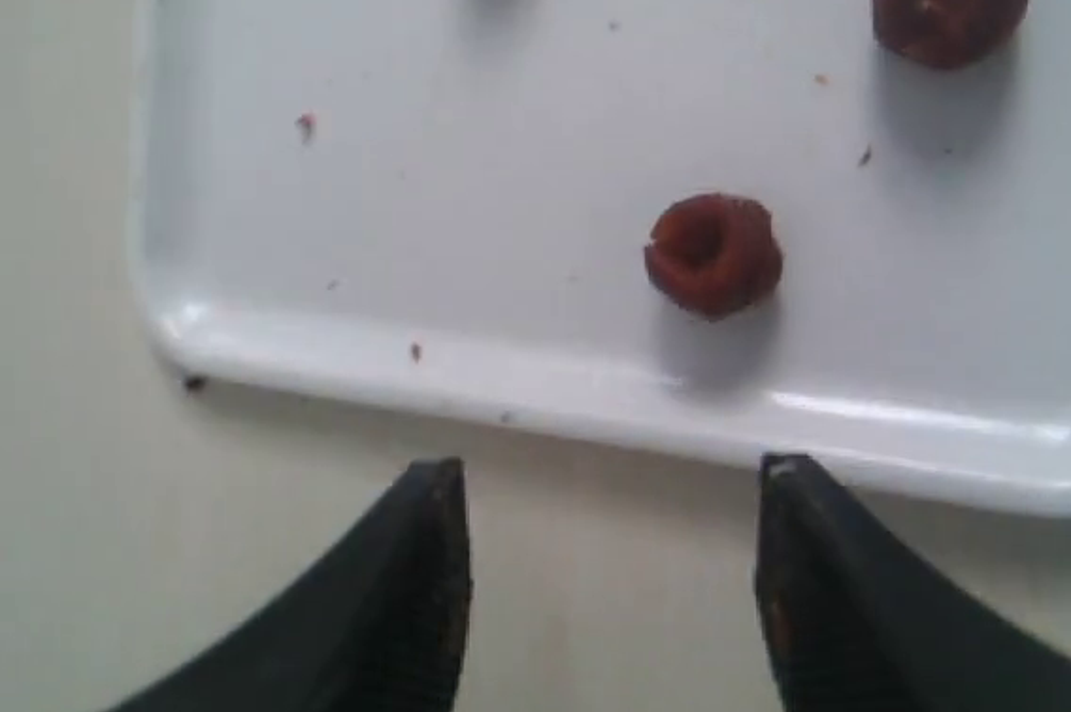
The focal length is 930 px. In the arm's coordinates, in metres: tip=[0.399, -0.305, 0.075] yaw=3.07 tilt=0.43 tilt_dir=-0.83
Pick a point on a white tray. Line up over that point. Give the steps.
White tray: at (983, 338)
Going straight down, the gripper lands at: (736, 392)
Offset right in the picture ≈ 0.051 m
Offset up in the picture ≈ 0.015 m
Picture right, in the arm's axes = (cos(yaw), sin(yaw)) = (cos(3.07), sin(3.07)) = (-0.997, 0.072)
Picture up, in the arm's axes = (-sin(yaw), cos(yaw)) = (-0.072, -0.997)
Move = offset right × picture right + offset up × picture up = 0.051 × (-0.997, 0.072) + 0.015 × (-0.072, -0.997) = (-0.052, -0.011) m
New position = tip + move = (0.399, -0.305) + (-0.052, -0.011) = (0.347, -0.316) m
Distance to move = √((-0.052)² + (-0.011)²) = 0.053 m
Lined up to begin with (within 0.02 m)? 0.053 ≥ 0.02, so no
